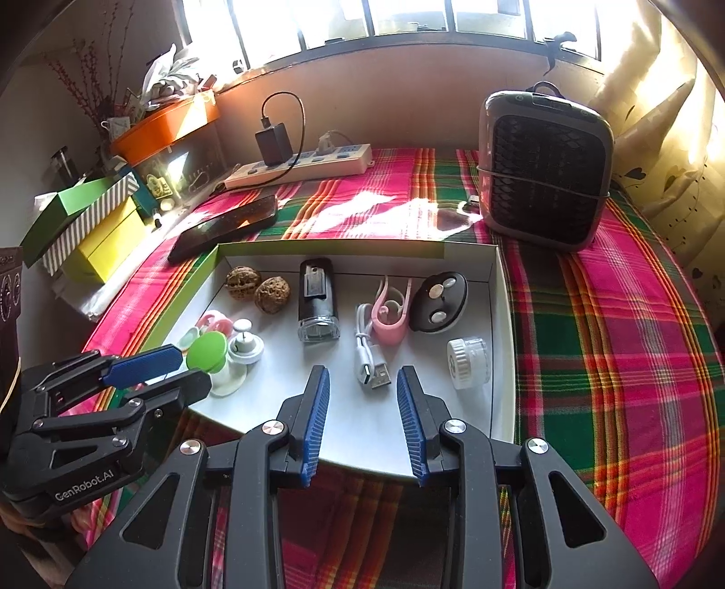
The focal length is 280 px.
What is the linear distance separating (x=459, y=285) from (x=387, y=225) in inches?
4.85

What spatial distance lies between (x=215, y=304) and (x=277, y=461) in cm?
19.9

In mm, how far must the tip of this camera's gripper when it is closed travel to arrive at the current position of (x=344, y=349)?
51

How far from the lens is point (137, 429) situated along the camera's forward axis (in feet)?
0.26

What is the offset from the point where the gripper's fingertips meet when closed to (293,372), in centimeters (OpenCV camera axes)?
(-4.4, 0.8, 4.4)

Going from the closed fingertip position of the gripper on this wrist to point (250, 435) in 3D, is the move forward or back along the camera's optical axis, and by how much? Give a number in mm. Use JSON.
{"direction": "back", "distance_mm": 56}

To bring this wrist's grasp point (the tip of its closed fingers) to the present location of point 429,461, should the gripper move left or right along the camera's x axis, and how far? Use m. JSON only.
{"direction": "right", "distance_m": 0.019}

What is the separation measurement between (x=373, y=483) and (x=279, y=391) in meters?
0.08

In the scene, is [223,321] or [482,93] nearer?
[223,321]

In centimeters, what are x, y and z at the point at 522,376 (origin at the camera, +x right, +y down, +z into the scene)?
(9.8, 4.4, 14.4)

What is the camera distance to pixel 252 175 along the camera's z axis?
0.40 meters

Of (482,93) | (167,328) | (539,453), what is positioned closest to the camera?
(539,453)

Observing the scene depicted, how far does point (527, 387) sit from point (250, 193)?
45.2 centimetres

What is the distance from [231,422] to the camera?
153mm

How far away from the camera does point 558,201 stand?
0.550 ft

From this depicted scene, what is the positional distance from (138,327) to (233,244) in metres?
0.15

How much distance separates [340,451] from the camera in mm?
135

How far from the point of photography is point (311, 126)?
47.2 cm

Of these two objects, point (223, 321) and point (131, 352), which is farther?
point (131, 352)

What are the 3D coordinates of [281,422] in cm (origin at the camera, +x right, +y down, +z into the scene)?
(-2.5, 3.8, 8.1)

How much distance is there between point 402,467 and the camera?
0.405 feet

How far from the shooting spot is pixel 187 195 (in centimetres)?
48.1

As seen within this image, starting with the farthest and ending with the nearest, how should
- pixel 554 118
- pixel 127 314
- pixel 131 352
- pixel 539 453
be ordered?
pixel 127 314, pixel 131 352, pixel 554 118, pixel 539 453

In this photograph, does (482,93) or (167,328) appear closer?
(167,328)

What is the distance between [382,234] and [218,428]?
0.21 meters

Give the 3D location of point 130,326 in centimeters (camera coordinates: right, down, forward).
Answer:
(-26.7, 2.6, 24.2)

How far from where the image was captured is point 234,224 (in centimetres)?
31.1
